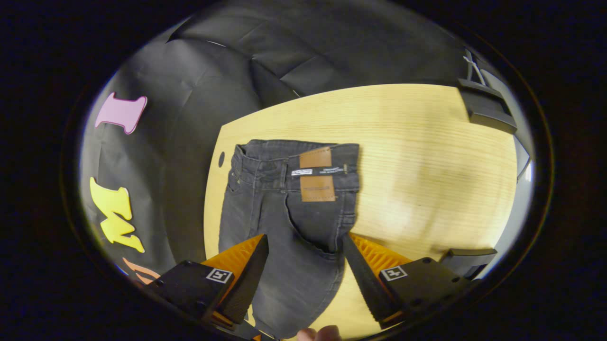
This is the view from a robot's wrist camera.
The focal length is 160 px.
estimated depth of the worktop at pixel (426, 156) (m) = 0.103
waist (x, y) = (296, 163)
closest to lens, the spot at (237, 103) or the spot at (308, 104) = spot at (308, 104)
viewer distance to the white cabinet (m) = not in this picture
farther-by the spot at (365, 89) vs the spot at (430, 141) (m) = 0.047
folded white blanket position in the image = not in this picture
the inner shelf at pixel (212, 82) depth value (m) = inner shelf not found
